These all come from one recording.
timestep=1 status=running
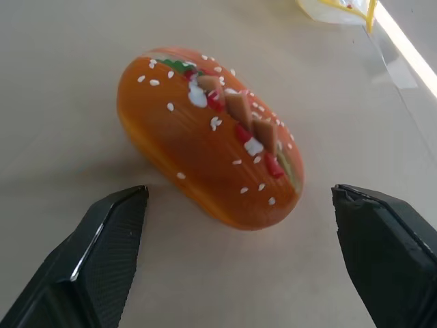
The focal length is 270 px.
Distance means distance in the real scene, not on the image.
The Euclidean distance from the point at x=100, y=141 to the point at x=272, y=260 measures 8.3 centimeters.
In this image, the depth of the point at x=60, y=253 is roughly 6.0 centimeters.
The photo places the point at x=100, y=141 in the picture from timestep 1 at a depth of 10.4 centimeters.
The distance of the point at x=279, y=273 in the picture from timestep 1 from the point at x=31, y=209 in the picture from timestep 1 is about 9.4 centimeters.
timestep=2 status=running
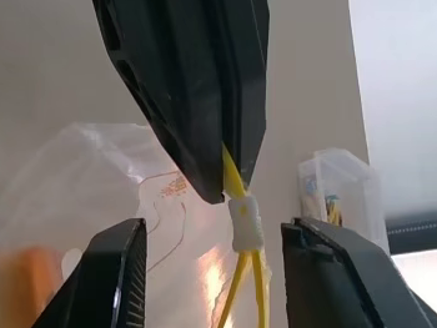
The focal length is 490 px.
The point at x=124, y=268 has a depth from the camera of 7.4 centimeters.
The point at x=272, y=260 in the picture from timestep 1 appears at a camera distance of 10.9 centimeters.
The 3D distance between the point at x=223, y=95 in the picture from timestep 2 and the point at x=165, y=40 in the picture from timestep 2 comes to 1.7 centimeters.
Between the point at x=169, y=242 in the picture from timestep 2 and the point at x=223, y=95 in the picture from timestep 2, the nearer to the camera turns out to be the point at x=223, y=95 in the picture from timestep 2.
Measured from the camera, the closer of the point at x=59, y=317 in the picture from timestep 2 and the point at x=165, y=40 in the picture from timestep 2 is the point at x=59, y=317 in the picture from timestep 2.
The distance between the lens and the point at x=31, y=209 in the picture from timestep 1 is 8.9 centimeters.
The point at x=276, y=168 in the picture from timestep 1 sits 8.9 centimeters from the camera.
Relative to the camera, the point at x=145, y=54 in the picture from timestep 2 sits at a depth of 9.4 centimeters.
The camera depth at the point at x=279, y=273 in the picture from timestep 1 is 10.8 centimeters.
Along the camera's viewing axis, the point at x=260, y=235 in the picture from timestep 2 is 10.3 centimeters out.
